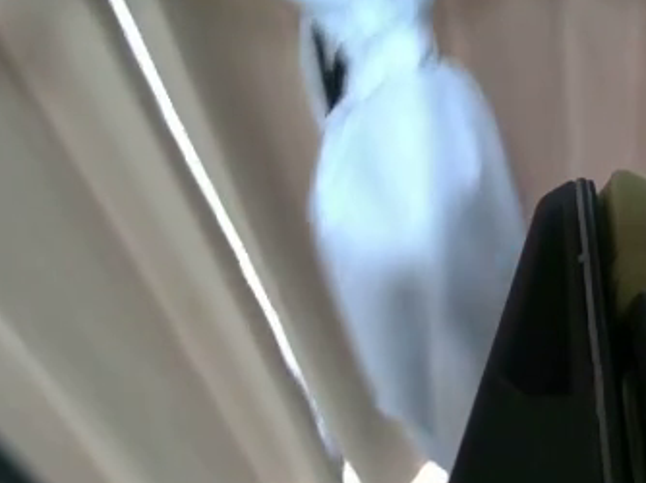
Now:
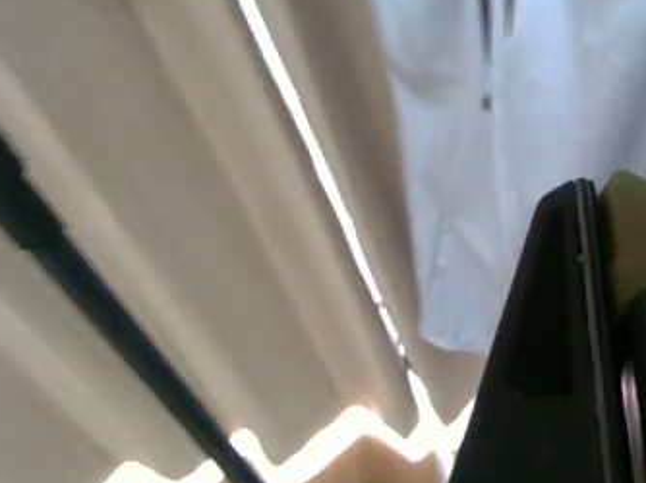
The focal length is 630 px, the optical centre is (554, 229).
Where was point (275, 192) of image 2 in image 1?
[192, 290]
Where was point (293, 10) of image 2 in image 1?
[210, 116]
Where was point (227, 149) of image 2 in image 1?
[140, 249]
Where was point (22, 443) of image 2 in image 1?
out of view
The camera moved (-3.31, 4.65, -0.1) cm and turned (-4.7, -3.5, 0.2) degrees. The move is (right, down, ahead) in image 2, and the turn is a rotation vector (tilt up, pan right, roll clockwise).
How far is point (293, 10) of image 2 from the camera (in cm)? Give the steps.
Match in image 1: (210, 116)
Lens distortion: small
Without the rotation = (210, 116) rotated by (4.7, 3.5, -0.2) degrees = (252, 67)
Parallax in y = 67 − 10 = 57 px
Pixels from centre = 67 − 229 = -162 px
Depth = (focal length × move down − pixels from centre × move ahead) ÷ parallax = (630 × 4.65 − (-162) × (-0.1)) ÷ 57 = (2929.5 − 16.2) ÷ 57 = 2913.3 ÷ 57 = 51.1 cm
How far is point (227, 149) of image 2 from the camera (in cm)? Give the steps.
Match in image 1: (140, 249)
Lens distortion: small
Without the rotation = (140, 249) rotated by (4.7, 3.5, -0.2) degrees = (193, 199)
Parallax in y = 199 − 149 = 50 px
Pixels from centre = 199 − 229 = -30 px
Depth = (focal length × move down − pixels from centre × move ahead) ÷ parallax = (630 × 4.65 − (-30) × (-0.1)) ÷ 50 = (2929.5 − 3) ÷ 50 = 2926.5 ÷ 50 = 58.5 cm
